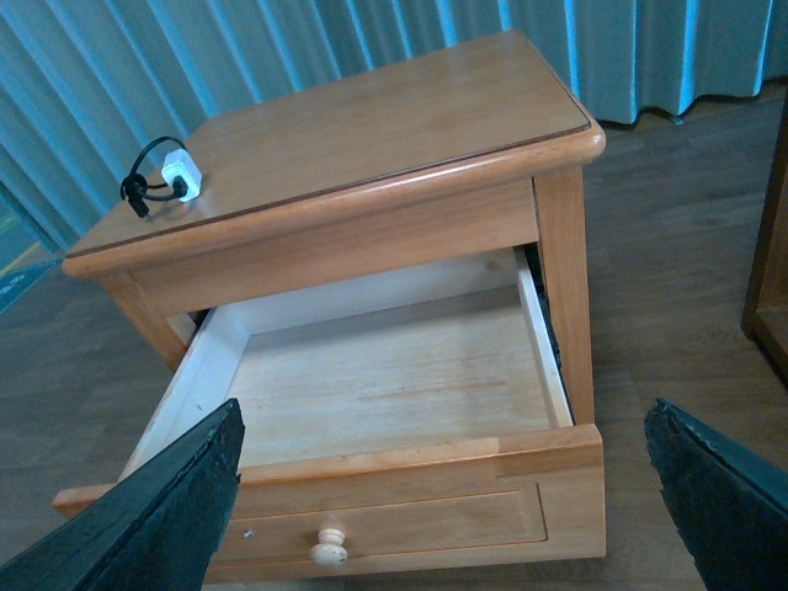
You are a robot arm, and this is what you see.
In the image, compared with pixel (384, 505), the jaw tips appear higher.
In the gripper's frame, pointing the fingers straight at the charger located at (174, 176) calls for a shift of 21.4 cm left and 5.6 cm down.
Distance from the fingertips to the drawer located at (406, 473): 20.4 cm.
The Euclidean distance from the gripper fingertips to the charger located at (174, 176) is 43.3 cm.
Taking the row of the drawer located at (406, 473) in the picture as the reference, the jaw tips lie above it.
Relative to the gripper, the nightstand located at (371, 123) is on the left.
